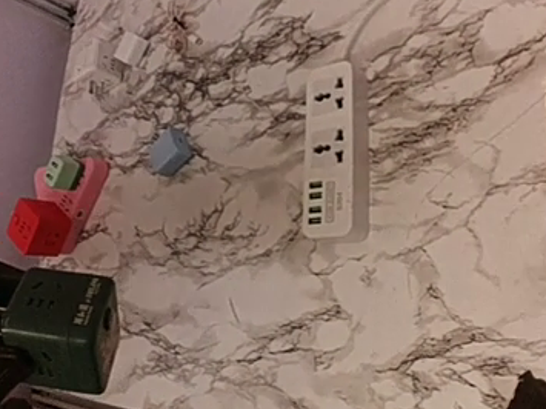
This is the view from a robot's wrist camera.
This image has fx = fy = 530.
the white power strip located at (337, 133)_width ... 5.5 cm
